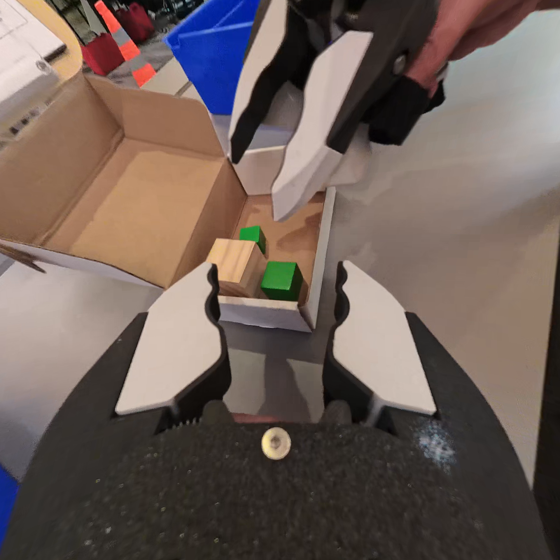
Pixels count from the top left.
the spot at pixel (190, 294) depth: 0.098 meters
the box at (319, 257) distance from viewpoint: 0.185 meters
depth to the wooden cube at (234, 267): 0.183 meters
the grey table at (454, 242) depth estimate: 0.188 meters
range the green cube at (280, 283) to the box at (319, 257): 0.038 meters
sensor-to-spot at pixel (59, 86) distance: 0.312 meters
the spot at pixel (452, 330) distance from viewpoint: 0.160 meters
